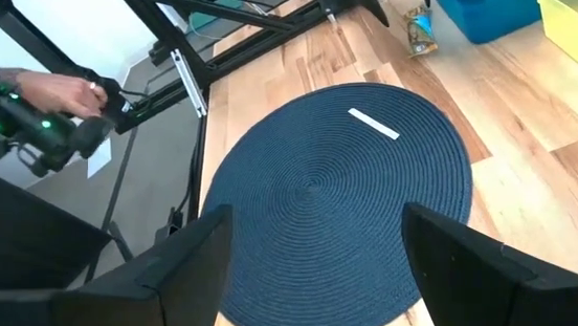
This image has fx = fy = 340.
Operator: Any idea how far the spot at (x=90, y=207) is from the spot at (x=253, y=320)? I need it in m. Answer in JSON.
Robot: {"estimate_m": 2.423}
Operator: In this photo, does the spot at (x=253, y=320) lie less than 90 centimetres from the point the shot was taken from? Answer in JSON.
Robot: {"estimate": true}
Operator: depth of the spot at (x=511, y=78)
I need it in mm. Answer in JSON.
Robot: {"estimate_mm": 401}
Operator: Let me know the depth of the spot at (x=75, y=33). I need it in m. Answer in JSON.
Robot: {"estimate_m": 3.083}
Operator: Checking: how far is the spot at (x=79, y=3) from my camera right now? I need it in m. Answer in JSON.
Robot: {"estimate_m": 3.038}
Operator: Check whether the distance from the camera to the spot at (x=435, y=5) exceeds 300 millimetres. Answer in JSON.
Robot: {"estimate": true}
